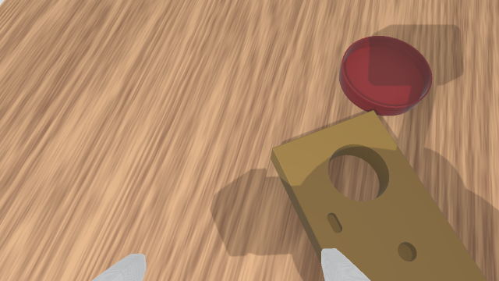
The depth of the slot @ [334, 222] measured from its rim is 0.4 cm.
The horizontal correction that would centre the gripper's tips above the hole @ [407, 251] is 8.8 cm.
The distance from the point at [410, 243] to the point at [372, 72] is 11.9 cm.
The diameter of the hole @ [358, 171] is 3.4 cm.
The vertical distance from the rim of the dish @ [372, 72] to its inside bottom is 0.9 cm.
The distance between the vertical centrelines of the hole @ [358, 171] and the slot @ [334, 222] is 3.3 cm.
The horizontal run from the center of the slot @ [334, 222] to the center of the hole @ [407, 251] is 3.8 cm.
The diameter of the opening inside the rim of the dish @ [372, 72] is 5.8 cm.
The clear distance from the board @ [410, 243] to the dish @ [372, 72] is 0.7 cm.
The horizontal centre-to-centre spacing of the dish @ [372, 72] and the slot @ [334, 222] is 11.4 cm.
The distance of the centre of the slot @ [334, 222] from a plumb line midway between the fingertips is 5.7 cm.
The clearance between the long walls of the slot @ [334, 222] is 0.5 cm.
